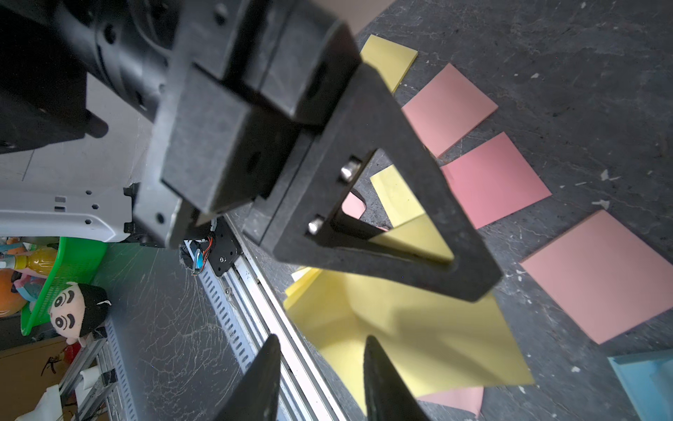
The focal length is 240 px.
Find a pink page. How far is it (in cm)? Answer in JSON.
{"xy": [597, 269], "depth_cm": 20.9}
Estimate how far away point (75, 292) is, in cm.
57.2
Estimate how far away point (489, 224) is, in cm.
25.5
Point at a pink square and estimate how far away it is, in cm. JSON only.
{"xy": [496, 185], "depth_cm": 25.2}
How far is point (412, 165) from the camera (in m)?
0.07
